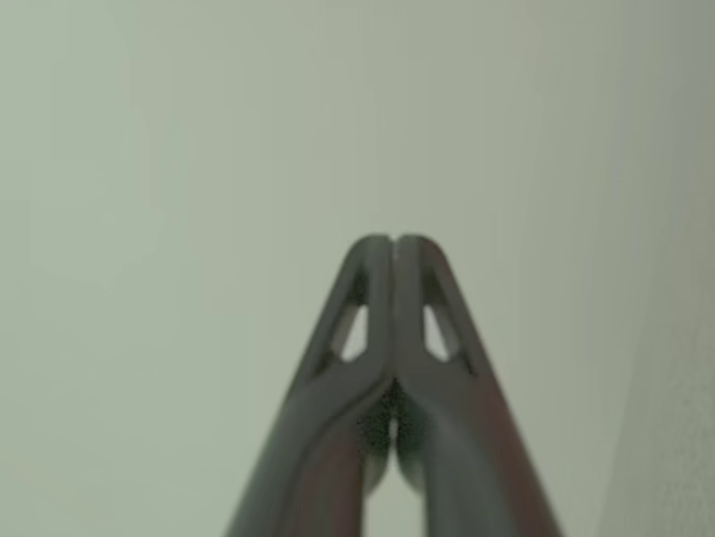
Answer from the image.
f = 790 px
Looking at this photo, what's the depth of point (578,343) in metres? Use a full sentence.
Point (578,343) lies at roughly 0.904 meters from the camera.
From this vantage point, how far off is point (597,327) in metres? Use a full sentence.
Measured from the camera, point (597,327) is 0.886 meters away.
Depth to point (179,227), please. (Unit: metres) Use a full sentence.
Point (179,227) has a depth from the camera of 0.848 meters.
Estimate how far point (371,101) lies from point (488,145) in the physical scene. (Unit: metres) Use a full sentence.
The actual distance between point (488,145) and point (371,101) is close to 0.121 meters.
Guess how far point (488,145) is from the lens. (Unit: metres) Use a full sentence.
Looking through the camera, point (488,145) is about 0.746 meters away.
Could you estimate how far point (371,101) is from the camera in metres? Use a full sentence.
The photo places point (371,101) at a depth of 0.730 meters.
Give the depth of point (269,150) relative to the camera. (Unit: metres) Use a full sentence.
From the look of it, point (269,150) is 0.776 meters from the camera.
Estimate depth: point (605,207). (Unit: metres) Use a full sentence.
The depth of point (605,207) is 0.781 meters.
